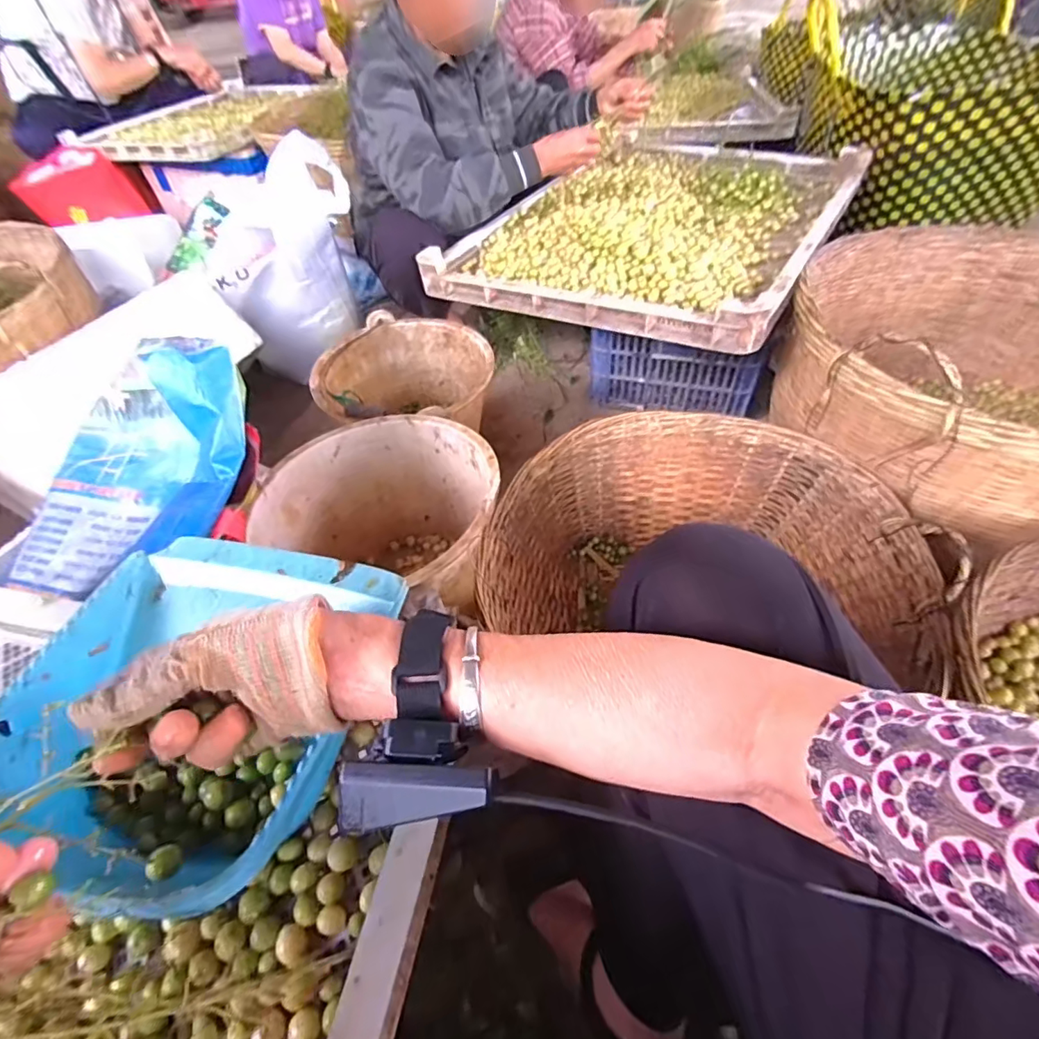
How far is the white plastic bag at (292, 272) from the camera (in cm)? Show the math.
Opposite edges: (295, 132), (295, 381)
Physical span: about 51.3 cm
Apparent span = 381 - 132 = 249 px
Focal length: about 510 px
Depth = focal length * physical span / apparent span = 510 * 51.3 / 249 = 105.1 cm
